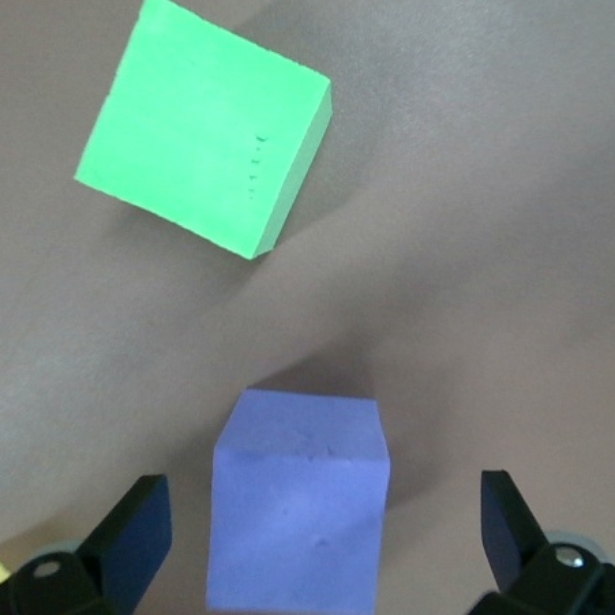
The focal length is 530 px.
Could you work out the full three-part move from my fingertips to the cube at pixel [210, 127]? Tell me briefly. Answer: Looks like 3.5 cm left, 10.9 cm up and 1.0 cm forward.
